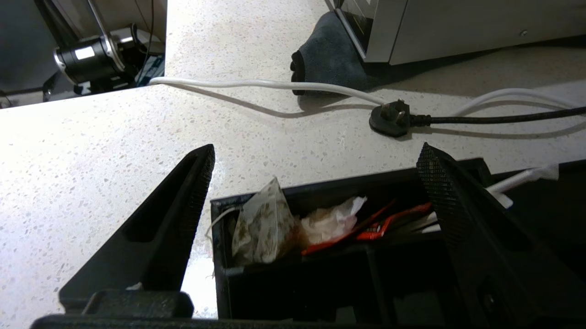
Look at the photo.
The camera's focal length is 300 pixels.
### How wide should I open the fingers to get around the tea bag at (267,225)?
3.5 centimeters

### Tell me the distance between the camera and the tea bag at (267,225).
15.1 centimeters

